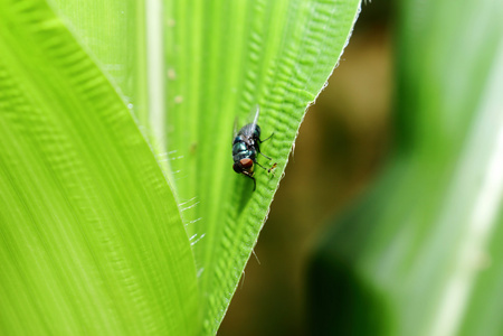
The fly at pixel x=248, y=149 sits 0.10m from the camera.
